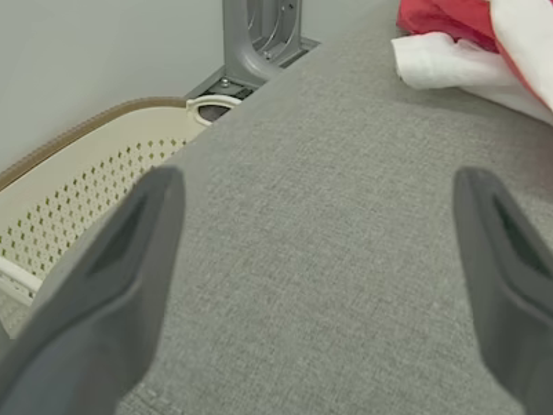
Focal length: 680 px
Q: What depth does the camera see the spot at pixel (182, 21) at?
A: approx. 85.6cm
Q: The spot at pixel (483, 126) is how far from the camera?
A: approx. 33.0cm
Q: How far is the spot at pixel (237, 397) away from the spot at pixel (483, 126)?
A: approx. 18.2cm
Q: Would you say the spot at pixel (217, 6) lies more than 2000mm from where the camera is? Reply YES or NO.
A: NO
